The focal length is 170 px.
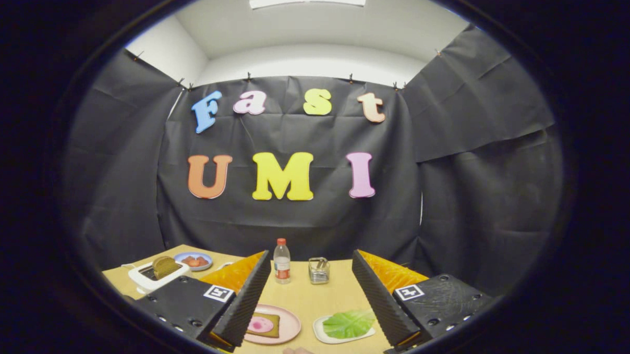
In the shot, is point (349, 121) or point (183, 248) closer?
point (183, 248)

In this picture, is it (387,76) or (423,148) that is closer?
(423,148)

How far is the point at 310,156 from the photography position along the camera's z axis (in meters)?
0.993

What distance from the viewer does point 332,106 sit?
105.2 cm

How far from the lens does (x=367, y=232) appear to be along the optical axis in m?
0.965

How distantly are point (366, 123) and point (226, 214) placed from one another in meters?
1.111

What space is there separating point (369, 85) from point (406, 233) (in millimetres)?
1282

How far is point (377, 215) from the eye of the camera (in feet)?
3.213

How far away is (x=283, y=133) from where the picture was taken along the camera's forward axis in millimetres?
996

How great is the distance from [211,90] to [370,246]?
1753 mm

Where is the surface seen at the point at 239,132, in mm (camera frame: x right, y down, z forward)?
(-486, -330, 964)

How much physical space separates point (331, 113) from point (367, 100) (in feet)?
1.014

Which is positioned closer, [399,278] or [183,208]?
[399,278]

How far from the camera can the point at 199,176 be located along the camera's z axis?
87.5cm

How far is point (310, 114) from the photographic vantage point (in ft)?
3.370

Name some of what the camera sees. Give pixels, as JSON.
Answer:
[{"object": "square black-and-white marker", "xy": [218, 292]}]

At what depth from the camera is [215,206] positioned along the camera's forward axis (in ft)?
2.849

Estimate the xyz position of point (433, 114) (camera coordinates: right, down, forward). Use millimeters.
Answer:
(747, -460, 793)
